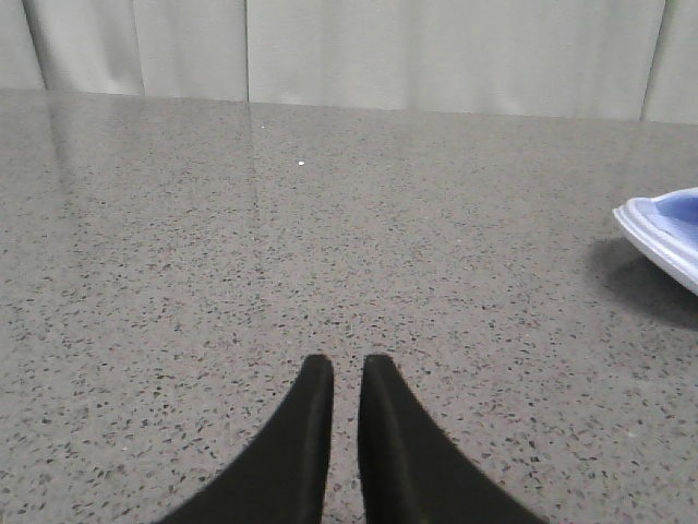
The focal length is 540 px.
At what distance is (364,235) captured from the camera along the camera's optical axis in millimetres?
331

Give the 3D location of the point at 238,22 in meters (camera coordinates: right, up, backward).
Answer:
(-0.116, 0.227, -0.566)

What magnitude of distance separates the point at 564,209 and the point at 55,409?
0.33 m

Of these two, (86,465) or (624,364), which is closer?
(86,465)

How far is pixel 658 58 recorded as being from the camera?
56.4 centimetres

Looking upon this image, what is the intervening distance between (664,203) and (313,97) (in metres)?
0.39

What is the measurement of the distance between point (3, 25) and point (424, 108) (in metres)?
0.47

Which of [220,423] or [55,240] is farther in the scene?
[55,240]

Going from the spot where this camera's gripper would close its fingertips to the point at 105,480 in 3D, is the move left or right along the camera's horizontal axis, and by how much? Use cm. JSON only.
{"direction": "left", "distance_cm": 7.7}

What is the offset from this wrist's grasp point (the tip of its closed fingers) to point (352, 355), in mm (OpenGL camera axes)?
(2, -16, -114)

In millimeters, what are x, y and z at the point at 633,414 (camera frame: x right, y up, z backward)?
(108, -66, -207)

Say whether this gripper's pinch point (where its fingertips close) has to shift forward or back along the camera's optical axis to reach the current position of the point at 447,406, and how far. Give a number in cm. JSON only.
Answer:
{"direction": "forward", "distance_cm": 9.0}

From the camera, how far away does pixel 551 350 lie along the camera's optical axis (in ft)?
0.78

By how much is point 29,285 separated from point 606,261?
0.31m

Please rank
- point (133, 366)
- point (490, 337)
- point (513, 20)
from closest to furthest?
point (133, 366), point (490, 337), point (513, 20)

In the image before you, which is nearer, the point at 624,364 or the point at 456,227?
the point at 624,364

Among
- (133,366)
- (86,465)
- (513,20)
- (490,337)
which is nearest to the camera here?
(86,465)

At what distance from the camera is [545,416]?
204 millimetres

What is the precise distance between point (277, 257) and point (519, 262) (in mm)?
138

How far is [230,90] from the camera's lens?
0.60 meters

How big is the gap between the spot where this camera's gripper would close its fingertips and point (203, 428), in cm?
9.9

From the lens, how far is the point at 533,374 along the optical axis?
8.84 inches

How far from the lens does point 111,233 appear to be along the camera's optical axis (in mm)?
320

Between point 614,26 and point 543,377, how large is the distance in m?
0.47

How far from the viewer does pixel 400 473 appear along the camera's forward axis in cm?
7.2

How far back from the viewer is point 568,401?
212 mm

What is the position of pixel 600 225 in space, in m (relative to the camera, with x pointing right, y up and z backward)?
(0.165, 0.010, -0.355)
